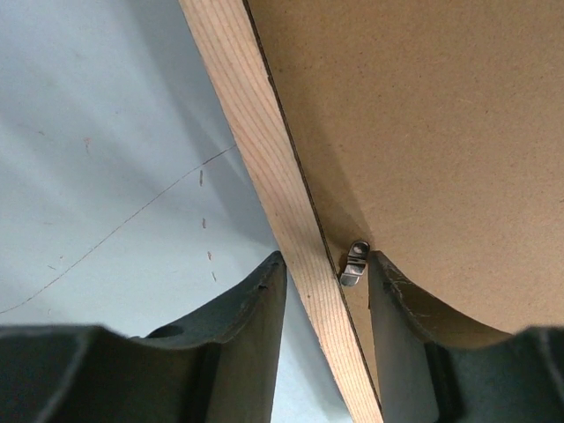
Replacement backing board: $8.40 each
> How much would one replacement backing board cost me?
$8.40
> Euclidean distance, fingertips → the clip located at 356,262? Use cm. Format: JSON
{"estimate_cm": 1.4}
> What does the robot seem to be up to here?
It seems to be handling a small metal piece at the edge of a brown board bordered by a wooden strip.
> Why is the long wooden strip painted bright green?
It isn't green; it's light bare wood.
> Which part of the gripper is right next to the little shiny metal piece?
Finger
